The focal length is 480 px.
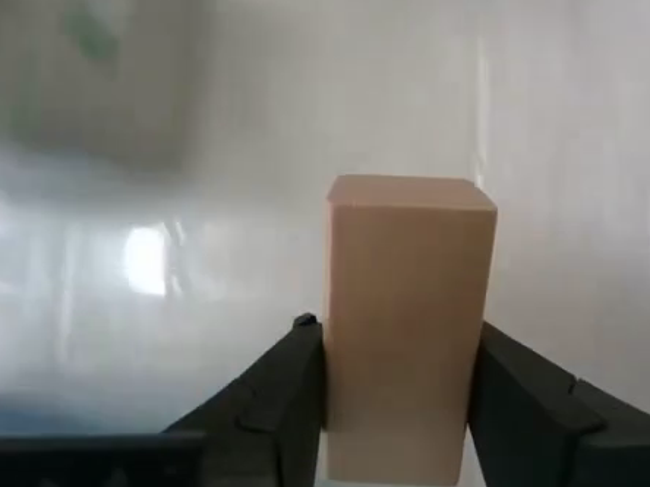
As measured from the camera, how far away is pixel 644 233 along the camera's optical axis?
0.512ft

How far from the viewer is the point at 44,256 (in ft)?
0.992

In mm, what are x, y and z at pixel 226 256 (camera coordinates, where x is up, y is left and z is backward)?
(-7, 49, -238)

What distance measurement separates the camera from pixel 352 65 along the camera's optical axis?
21.7 cm

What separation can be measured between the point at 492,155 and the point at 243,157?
4.75 inches

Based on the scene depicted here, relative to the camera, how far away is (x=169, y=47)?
0.272 m

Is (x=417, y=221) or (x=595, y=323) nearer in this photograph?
(x=417, y=221)

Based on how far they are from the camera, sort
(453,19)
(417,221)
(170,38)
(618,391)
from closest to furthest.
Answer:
(417,221) < (618,391) < (453,19) < (170,38)

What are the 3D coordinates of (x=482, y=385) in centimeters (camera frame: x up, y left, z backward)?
(-2.7, -2.9, -8.6)

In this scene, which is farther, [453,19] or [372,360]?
[453,19]

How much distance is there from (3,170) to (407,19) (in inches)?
11.15

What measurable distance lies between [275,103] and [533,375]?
19.3cm

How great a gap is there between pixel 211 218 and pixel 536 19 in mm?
171

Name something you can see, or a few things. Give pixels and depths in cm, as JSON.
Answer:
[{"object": "tan block", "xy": [406, 325], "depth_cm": 8.6}]

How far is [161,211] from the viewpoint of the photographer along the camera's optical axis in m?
0.261

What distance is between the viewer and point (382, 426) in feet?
0.304

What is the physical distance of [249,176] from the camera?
23.7cm

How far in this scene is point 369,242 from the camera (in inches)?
3.25
